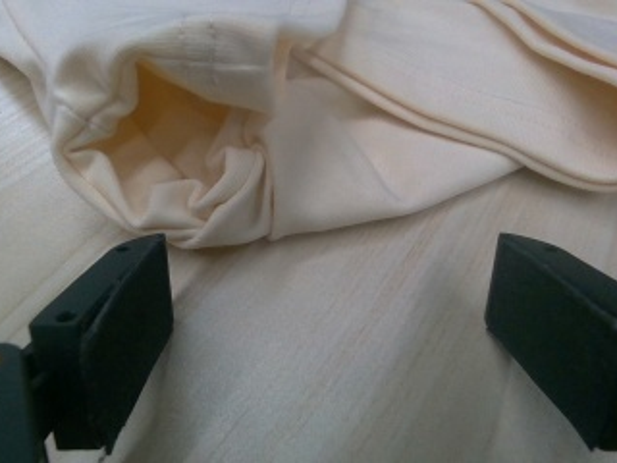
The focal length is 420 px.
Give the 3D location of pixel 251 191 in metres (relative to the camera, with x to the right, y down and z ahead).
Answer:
(-0.014, -0.010, 0.101)

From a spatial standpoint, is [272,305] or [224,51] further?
[272,305]

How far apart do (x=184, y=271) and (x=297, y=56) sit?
3.05 inches

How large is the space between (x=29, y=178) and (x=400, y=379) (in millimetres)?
123

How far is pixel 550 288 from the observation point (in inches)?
2.88

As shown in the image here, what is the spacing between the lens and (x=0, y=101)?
0.147m

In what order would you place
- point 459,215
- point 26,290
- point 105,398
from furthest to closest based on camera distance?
point 459,215 > point 26,290 > point 105,398

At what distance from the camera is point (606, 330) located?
0.063 metres

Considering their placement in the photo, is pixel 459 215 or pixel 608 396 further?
pixel 459 215

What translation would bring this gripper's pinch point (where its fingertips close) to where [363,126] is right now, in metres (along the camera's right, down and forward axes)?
(0.013, -0.039, 0.019)

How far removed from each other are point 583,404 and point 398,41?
124mm

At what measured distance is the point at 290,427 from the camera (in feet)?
0.290

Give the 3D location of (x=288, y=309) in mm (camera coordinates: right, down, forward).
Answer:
(-5, 20, 104)

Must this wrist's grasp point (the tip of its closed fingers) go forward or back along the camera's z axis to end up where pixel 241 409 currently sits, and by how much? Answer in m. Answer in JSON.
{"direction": "back", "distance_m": 0.023}

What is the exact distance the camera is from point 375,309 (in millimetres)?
105

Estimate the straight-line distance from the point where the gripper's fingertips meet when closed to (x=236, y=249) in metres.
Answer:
0.024

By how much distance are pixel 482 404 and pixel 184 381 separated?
0.217ft

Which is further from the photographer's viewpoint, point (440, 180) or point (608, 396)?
point (440, 180)

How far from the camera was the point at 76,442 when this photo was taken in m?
0.062

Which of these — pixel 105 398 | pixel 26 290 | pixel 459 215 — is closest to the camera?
pixel 105 398

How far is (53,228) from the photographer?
11.5 cm

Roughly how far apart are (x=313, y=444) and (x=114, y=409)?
41 mm

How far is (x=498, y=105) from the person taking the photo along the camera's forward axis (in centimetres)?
13.1

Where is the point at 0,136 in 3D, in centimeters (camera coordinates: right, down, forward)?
(-10.5, -3.3, 13.6)

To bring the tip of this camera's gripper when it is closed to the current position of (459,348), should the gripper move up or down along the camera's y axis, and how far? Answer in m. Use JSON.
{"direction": "down", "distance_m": 0.021}

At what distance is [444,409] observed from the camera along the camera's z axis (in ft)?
0.302

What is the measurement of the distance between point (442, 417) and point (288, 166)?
6.7 centimetres
